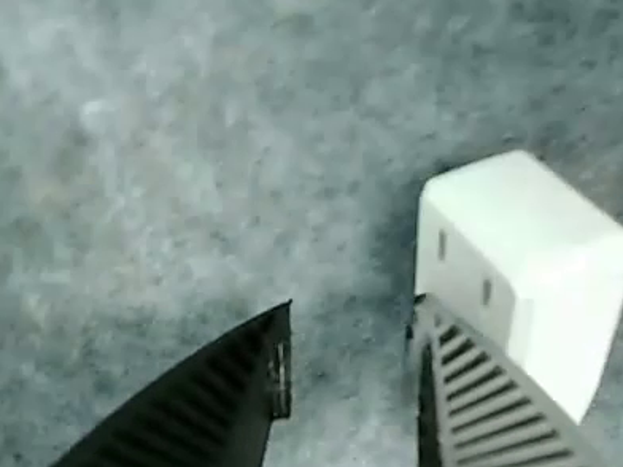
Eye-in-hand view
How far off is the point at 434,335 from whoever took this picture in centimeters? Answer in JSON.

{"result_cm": 11.3}

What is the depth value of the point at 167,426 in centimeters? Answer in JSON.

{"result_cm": 9.8}

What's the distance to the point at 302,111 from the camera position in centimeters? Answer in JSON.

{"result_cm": 11.9}

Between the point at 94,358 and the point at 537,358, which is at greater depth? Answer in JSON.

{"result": "point at 94,358"}

